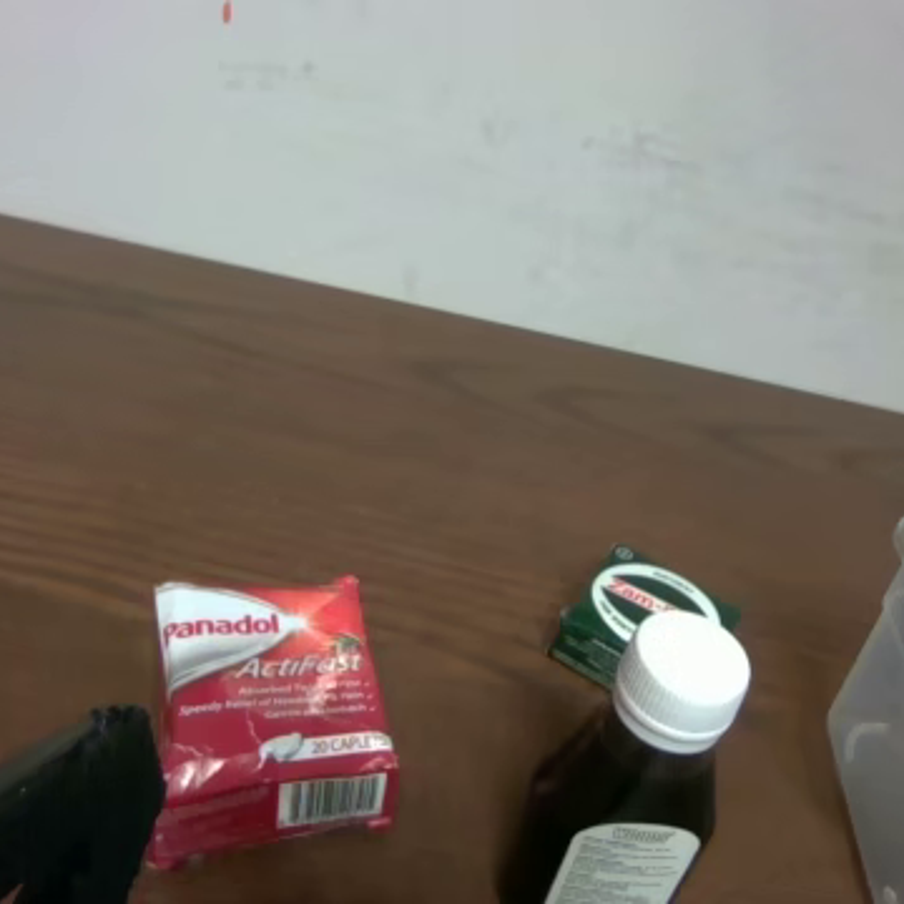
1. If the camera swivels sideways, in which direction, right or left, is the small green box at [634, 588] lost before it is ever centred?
left
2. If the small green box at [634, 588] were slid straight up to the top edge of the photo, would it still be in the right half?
yes
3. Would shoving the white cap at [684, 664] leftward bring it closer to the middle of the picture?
yes
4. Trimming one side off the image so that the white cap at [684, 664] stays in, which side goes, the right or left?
left
